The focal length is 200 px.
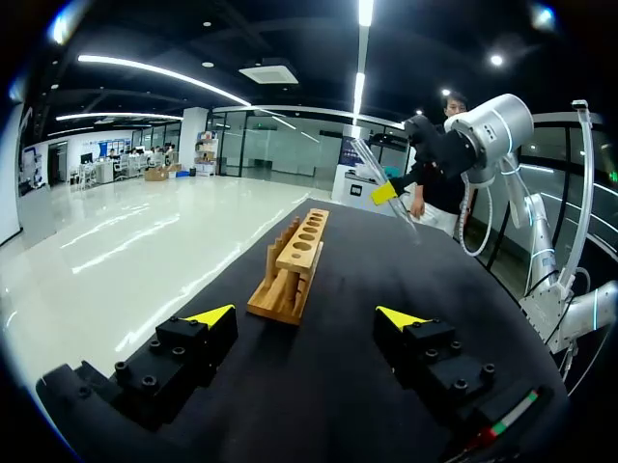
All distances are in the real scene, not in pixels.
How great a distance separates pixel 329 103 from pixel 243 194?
313.1 centimetres

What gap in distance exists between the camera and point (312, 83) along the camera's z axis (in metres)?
3.345

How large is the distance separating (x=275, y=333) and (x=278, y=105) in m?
6.042

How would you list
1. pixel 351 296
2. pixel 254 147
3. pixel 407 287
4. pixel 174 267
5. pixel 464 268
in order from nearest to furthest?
pixel 351 296 → pixel 407 287 → pixel 464 268 → pixel 174 267 → pixel 254 147

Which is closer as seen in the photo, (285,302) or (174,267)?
(285,302)

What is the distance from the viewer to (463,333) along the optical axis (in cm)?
22.5

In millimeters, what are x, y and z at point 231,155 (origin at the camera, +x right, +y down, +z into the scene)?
(-2505, -2422, 5493)

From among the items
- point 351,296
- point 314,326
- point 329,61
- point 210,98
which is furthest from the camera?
point 210,98

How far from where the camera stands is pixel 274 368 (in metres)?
0.168

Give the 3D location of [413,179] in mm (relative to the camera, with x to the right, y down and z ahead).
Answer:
(150, -84, 272)

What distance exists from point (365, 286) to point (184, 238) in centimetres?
244.5

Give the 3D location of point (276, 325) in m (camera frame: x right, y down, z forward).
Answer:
(-0.045, 0.109, 0.227)

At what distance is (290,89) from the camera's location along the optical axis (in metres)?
3.733

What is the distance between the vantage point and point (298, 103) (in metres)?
4.643

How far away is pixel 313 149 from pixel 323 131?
608 millimetres

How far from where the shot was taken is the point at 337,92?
3.585 m

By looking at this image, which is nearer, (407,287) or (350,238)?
(407,287)

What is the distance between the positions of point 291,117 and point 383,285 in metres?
5.956

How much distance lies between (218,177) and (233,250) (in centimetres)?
441.0

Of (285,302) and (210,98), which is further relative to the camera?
(210,98)

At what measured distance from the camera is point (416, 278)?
1.265ft

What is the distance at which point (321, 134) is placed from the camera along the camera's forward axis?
17.100 ft

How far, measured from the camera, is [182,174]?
5.095 m
